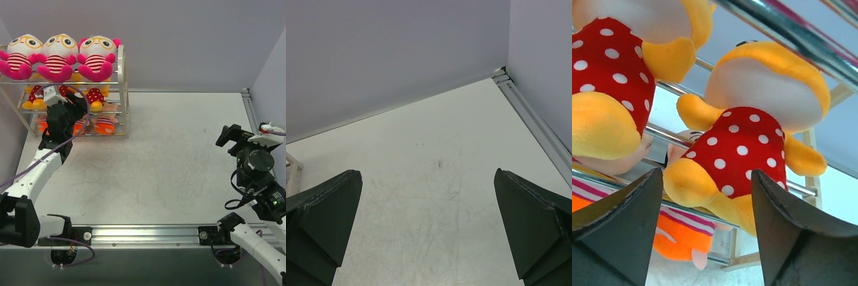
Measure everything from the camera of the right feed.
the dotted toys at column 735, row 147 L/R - right
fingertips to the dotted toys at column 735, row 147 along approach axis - 4.1cm
